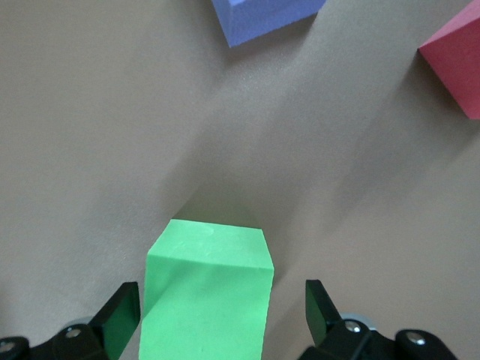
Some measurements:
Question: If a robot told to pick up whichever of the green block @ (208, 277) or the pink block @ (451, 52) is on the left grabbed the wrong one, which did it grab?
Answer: The pink block

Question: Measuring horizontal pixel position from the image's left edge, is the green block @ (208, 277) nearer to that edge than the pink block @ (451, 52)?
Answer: Yes

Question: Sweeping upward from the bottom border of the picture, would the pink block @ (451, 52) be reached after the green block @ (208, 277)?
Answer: Yes

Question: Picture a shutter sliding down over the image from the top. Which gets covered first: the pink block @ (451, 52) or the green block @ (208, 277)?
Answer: The pink block

